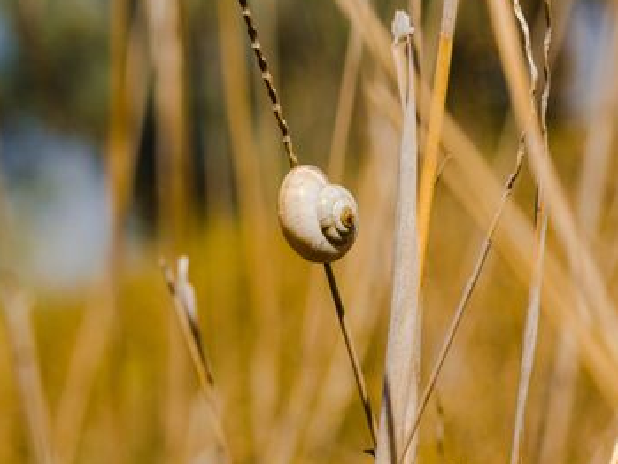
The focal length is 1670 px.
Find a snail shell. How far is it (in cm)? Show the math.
Pixel: (317, 215)
Edge pixels: (293, 169), (339, 257)
Size in the image = √((339 - 293)² + (257 - 169)²) = 99 px
True size ≈ 1.4 cm
Distance = focal length · true size / size in the image = 1670 · 1.4 / 99 = 23.6 cm
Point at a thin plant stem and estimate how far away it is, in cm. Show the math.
Pixel: (463, 300)
Edge pixels: (402, 463), (523, 147)
Size in the image = √((523 - 402)² + (463 - 147)²) = 338 px
True size ≈ 4.8 cm
Distance = focal length · true size / size in the image = 1670 · 4.8 / 338 = 23.7 cm
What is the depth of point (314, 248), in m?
0.233
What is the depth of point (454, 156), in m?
0.266
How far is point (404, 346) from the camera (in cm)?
22.9
